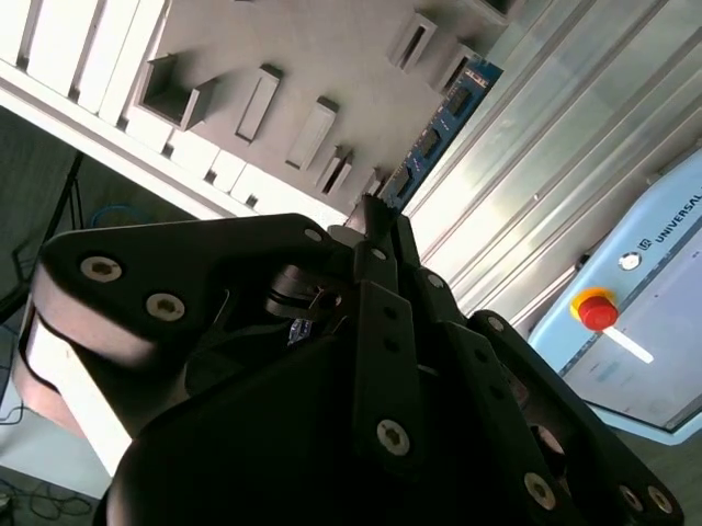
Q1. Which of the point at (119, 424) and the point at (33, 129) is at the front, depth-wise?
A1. The point at (119, 424).

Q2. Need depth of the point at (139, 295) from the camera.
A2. Approx. 7.4 centimetres.

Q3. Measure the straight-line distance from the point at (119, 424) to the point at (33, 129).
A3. Approx. 146.3 centimetres.

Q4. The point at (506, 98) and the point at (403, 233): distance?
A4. Approx. 22.8 centimetres.

